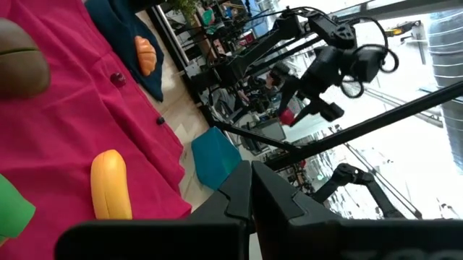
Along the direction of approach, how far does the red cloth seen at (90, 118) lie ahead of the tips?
0.166 m

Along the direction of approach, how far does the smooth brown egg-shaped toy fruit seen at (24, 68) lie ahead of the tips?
0.093 m

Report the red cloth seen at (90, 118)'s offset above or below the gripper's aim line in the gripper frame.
down by 0.023 m

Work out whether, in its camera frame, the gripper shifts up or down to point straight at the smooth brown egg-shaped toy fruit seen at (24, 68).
up

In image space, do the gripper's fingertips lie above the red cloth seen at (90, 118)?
no

